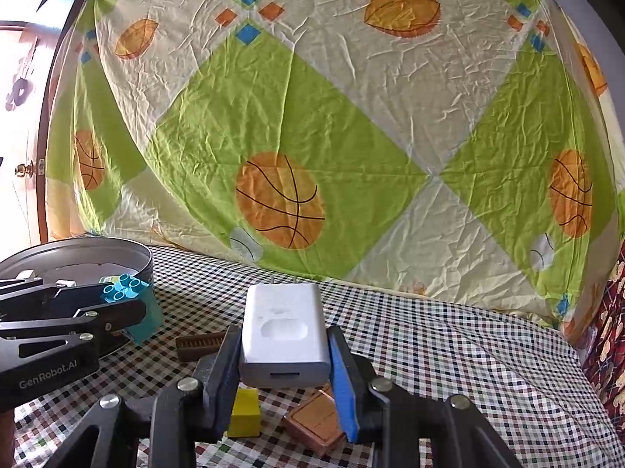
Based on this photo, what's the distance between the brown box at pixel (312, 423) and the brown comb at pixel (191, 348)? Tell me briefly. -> approx 13.6 centimeters
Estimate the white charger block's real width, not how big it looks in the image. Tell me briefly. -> Roughly 3.5 centimeters.
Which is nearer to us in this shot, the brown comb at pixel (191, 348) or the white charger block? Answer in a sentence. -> That's the white charger block.
